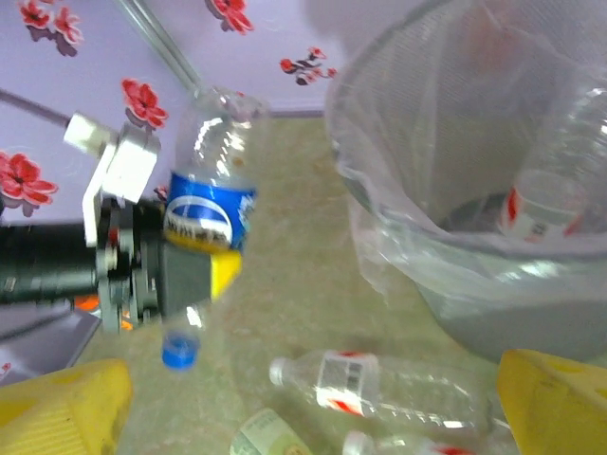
Q: Which side, left or right, should the arm veer to avoid clipping the white-capped bottle seen at (412,393)?
A: left
Q: Should the camera swing right or left to bring the bagged bin seen at (437,109) toward the centre of the view?
A: right
Q: For the bagged bin seen at (437,109) to come early in a sideways sweep across the picture, which side should the sweep start on, left or right?
A: right
